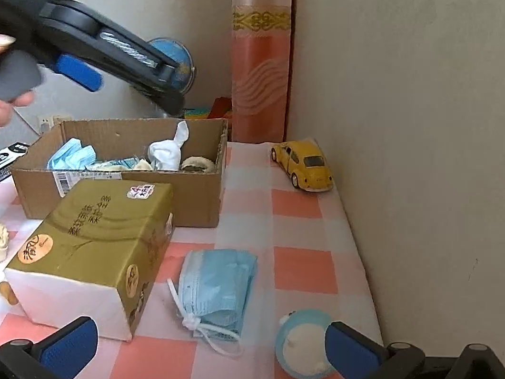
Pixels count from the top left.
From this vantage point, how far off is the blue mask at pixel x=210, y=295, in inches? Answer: I'd estimate 9.6 inches.
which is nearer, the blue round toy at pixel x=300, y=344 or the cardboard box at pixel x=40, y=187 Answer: The blue round toy is nearer the lens.
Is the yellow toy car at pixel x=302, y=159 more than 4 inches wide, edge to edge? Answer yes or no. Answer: No
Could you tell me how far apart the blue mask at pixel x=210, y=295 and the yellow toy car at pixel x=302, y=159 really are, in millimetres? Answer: approx 243 millimetres
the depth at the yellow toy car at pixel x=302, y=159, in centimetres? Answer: It's 41.2 centimetres away.
